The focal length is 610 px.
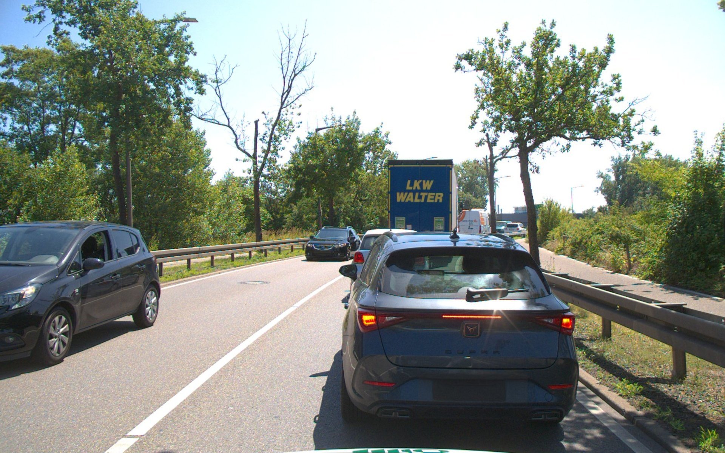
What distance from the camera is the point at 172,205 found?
101ft

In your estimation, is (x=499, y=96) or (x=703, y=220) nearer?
(x=703, y=220)

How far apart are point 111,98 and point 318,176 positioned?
23.9 meters

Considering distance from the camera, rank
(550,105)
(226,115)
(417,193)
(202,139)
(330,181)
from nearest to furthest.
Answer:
(550,105) → (417,193) → (226,115) → (202,139) → (330,181)

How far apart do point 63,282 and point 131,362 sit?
3.87ft

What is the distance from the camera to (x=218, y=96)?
1014 inches

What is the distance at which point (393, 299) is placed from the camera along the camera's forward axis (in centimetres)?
401

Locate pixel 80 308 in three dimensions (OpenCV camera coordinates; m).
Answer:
(-3.30, 0.93, 6.99)

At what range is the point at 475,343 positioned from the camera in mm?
3878

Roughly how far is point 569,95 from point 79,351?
11.9m

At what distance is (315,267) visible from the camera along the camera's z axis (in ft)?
72.5

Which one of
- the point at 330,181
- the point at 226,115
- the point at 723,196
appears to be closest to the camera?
the point at 723,196

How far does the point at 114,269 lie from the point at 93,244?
0.55 m

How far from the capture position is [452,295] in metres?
4.01

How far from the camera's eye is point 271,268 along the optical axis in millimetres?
21113

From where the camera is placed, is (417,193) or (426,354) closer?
(426,354)

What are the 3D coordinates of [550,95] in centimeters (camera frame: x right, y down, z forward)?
(429, -287, 1440)

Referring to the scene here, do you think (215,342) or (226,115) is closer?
(215,342)

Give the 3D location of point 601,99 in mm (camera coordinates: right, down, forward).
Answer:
(6277, -3165, 16398)

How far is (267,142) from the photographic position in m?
27.5

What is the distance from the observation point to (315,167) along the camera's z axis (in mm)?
38182

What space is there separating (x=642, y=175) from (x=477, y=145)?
23.8ft

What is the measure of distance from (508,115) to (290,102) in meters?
15.9
